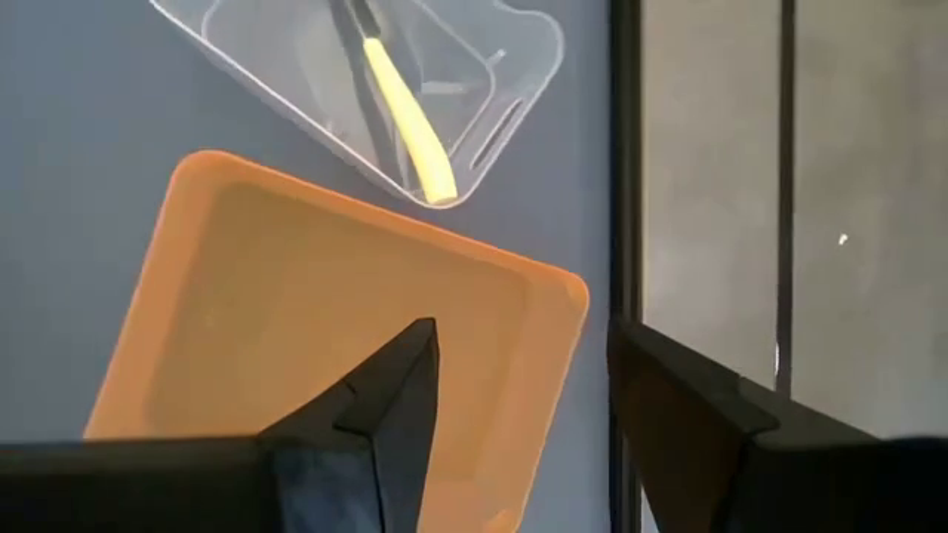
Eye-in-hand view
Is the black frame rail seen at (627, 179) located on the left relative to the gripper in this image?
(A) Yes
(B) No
(B)
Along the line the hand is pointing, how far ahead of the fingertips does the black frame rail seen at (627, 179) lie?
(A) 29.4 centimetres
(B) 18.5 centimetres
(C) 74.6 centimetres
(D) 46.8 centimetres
(A)
